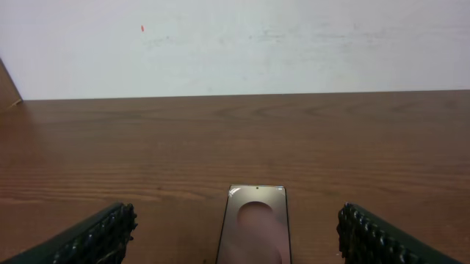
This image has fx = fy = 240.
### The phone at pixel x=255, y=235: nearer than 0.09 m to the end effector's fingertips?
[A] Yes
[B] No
B

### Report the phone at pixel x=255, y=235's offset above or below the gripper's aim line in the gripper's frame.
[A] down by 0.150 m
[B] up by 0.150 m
A

